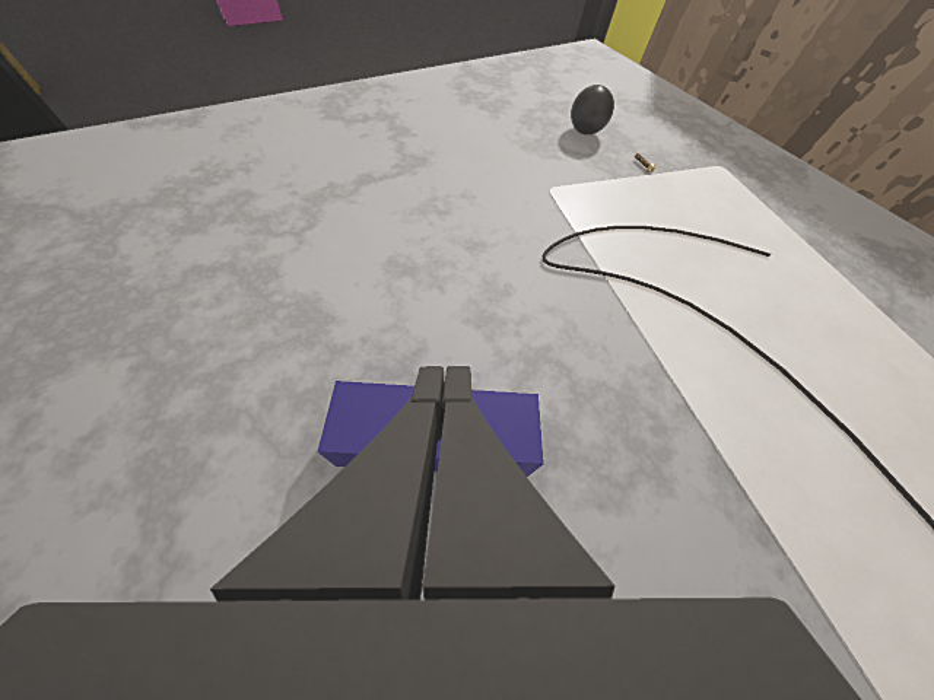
Operator here: in the gripper camera, should I jog up or down to aim at the bolt? Answer: Up.
Does the TCP fall short of the block after 4 inches along its heading? Answer: No
To reach the ball, how far do I go left or right, up or down, forward or back (inches)? Round it. Answer: 6 inches to the right, 6 inches up and 14 inches forward, relative to the hand.
I'm teleoperating. How do I nudge the gripper in its own frame to get to the spot at [547, 161] (inches)? Round it. Answer: To get to the spot at [547, 161]: 4 inches to the right, 4 inches up and 13 inches forward.
